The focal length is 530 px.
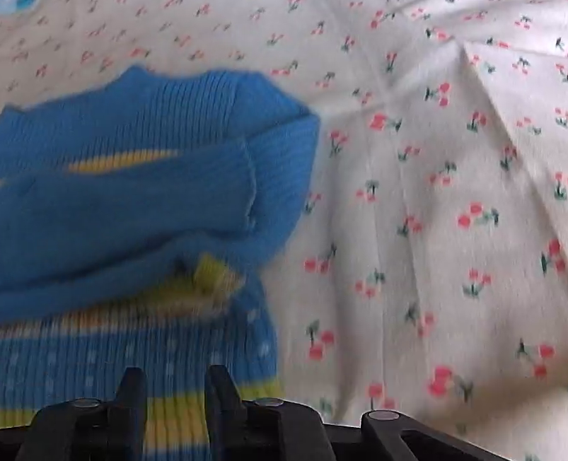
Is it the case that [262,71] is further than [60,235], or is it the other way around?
[262,71]

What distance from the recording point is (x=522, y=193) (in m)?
0.217

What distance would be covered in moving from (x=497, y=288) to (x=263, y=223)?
0.110m

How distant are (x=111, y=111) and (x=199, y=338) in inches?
7.52

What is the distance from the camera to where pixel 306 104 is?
0.299 meters

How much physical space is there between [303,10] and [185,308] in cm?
25.0

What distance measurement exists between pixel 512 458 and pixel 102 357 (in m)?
0.175

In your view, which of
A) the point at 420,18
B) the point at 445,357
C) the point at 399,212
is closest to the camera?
the point at 445,357

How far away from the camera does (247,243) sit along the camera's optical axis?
0.761 ft

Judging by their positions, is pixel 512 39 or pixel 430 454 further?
pixel 512 39

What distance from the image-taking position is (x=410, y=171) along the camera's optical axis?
258 mm

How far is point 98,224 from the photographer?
0.801 feet

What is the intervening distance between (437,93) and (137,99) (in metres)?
0.191

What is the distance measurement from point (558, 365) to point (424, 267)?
73 millimetres

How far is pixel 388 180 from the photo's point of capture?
0.261 m

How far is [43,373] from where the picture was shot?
22.1 cm

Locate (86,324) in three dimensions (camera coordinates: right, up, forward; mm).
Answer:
(-92, -45, 234)

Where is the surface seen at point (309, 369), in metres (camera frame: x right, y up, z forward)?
(0.012, -0.058, 0.218)

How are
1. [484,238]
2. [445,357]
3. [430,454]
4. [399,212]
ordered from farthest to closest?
[399,212], [484,238], [445,357], [430,454]

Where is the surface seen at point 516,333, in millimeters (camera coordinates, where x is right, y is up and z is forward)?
(91, -38, 187)

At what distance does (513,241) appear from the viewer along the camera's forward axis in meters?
0.210

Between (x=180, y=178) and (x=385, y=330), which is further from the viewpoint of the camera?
(x=180, y=178)

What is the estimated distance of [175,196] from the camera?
0.248 m
